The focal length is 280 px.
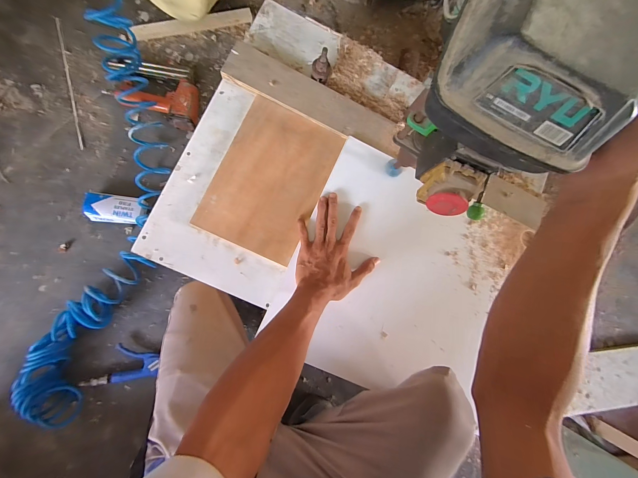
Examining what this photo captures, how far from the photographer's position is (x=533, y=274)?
0.295m

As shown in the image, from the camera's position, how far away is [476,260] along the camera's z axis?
21.20 inches

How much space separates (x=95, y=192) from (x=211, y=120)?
1.225ft

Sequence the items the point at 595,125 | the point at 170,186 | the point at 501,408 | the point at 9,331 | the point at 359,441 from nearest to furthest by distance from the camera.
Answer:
the point at 595,125 → the point at 501,408 → the point at 359,441 → the point at 170,186 → the point at 9,331

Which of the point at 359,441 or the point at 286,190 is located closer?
the point at 359,441

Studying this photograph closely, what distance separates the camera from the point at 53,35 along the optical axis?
67.2 cm

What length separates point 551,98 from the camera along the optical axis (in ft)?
0.641

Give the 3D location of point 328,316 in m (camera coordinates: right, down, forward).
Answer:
(0.016, 0.139, 0.496)

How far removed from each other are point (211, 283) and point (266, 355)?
0.239 meters

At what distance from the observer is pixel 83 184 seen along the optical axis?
689 mm

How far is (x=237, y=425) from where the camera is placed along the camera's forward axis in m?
0.254

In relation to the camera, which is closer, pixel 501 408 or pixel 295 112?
pixel 501 408

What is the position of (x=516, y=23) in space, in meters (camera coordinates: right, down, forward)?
(0.131, -0.143, 0.183)

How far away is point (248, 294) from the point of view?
0.508m

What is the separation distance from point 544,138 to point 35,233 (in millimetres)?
961

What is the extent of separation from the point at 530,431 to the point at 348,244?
1.090 ft

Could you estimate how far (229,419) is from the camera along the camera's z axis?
25.3cm

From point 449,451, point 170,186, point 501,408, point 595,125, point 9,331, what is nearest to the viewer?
point 595,125

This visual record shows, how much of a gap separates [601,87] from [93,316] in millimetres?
863

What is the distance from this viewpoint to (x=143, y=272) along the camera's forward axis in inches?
27.01

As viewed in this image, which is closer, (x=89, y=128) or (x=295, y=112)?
(x=295, y=112)

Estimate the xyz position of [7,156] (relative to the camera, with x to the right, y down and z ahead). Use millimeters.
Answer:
(-749, -198, 664)

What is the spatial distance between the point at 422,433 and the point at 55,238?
86.7cm
